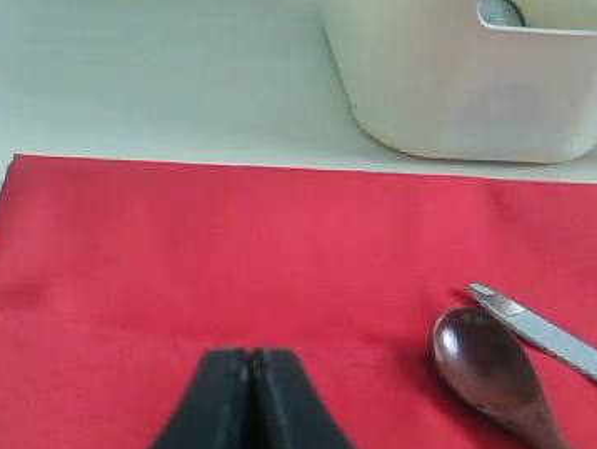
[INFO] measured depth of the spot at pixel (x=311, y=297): 0.37 meters
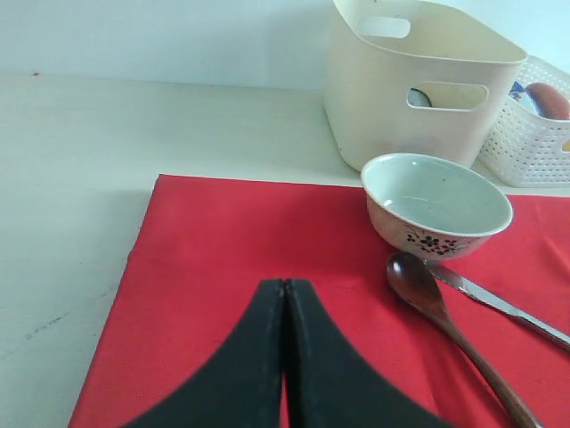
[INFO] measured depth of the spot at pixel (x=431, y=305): 0.33 meters
